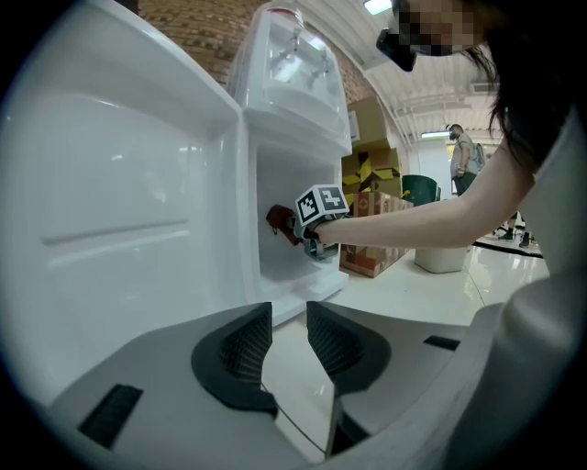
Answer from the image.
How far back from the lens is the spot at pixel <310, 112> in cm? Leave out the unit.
21.2

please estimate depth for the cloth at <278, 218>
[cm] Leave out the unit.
40.9

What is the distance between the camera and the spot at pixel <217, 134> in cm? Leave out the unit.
15.2

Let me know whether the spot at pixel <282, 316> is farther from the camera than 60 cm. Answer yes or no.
No.

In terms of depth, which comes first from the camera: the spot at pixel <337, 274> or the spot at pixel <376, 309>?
spot at pixel <376, 309>

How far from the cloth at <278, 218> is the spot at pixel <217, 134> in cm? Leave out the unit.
27.9

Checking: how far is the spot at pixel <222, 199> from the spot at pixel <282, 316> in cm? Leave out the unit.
24.8

